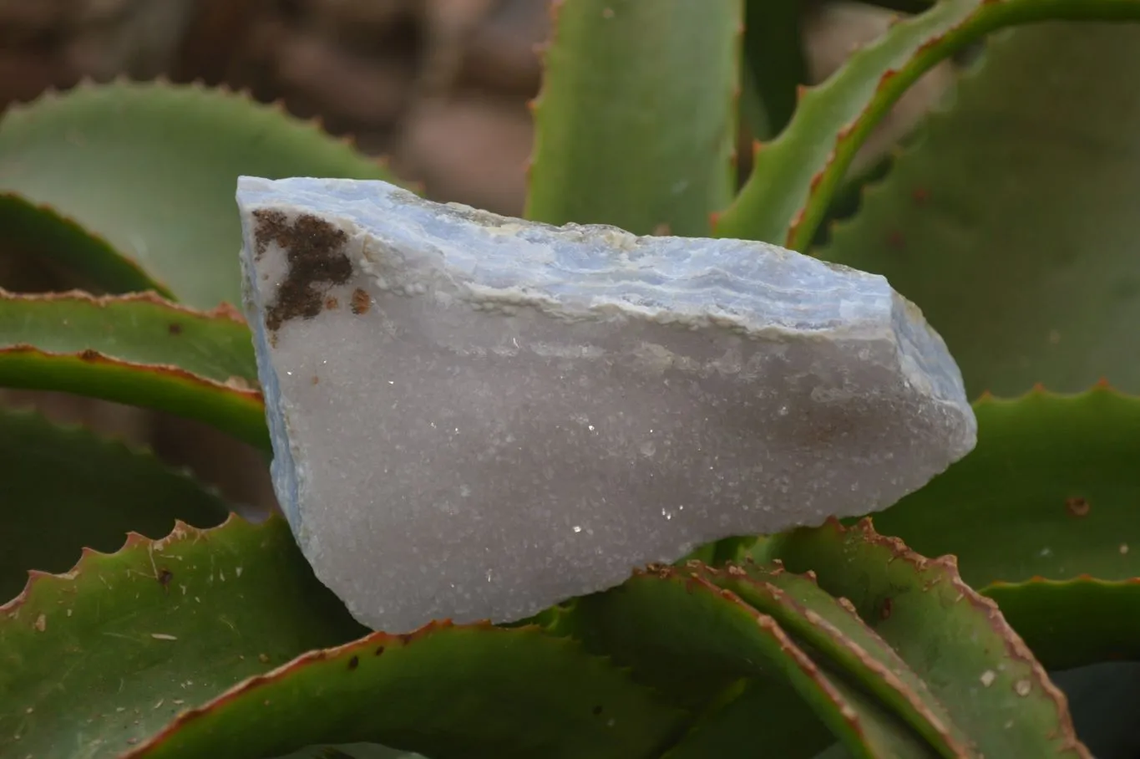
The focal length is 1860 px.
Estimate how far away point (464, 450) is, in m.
0.286
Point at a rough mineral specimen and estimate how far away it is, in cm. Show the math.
Location: (562, 394)
Opposite edges: (260, 377), (973, 417)
Size in the image = sqrt((973 - 260)**2 + (417 - 377)**2) = 714 px
Actual size ~ 11.0 cm
Distance from the camera = focal length * actual size / size in the image = 1860 * 11.0 / 714 = 28.7 cm
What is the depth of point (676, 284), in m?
0.285
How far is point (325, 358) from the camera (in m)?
0.284
